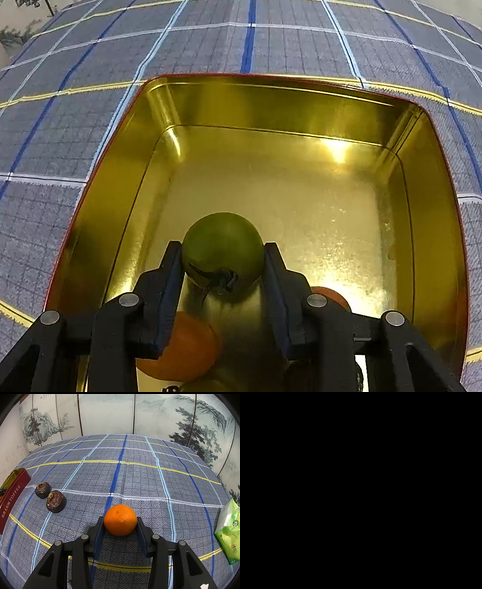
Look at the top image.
The real-world distance between pixel x=78, y=121 and the green tomato @ x=223, y=249 is approximately 19.2 cm.
The actual distance between pixel x=121, y=274 and the gold tin box @ x=307, y=111 is close to 14.7 cm.
Comparing the green tomato @ x=223, y=249 with pixel x=393, y=222, the nearer to the camera is the green tomato @ x=223, y=249.
The range from the camera to pixel x=121, y=274 is 13.7 cm.
The z-distance from the camera to the gold tin box @ x=307, y=111 is 15.6 cm.
Relative to the camera, pixel x=162, y=91 sits at a depth of 15.0 cm.
In this photo, of pixel x=377, y=147 and pixel x=98, y=58, the more distant one is pixel x=98, y=58.
The distance from the camera to pixel x=78, y=121 exceeds that to pixel x=342, y=154 by 3.3 cm.
